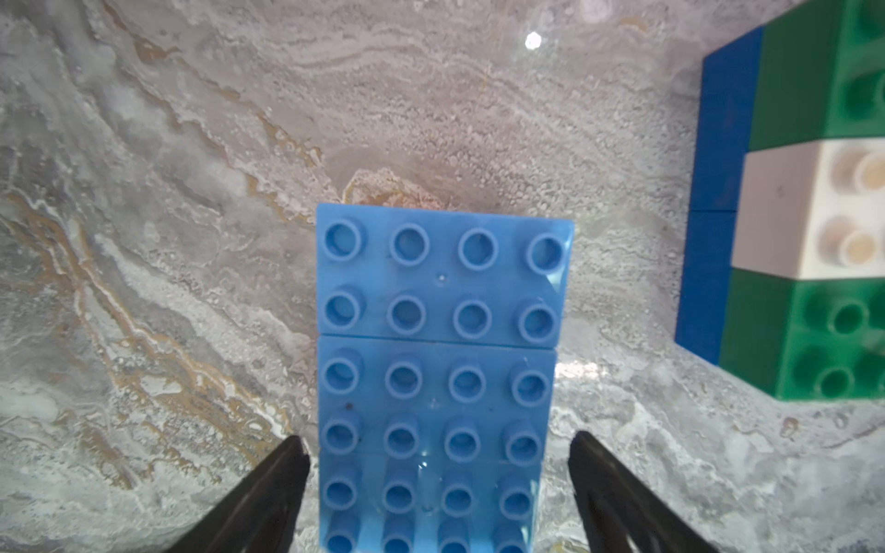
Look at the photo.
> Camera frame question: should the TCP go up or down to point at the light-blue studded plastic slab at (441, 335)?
Up.
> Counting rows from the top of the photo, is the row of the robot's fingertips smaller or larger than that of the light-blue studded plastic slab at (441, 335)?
Larger.
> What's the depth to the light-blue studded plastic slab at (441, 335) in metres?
Approximately 0.077 m.
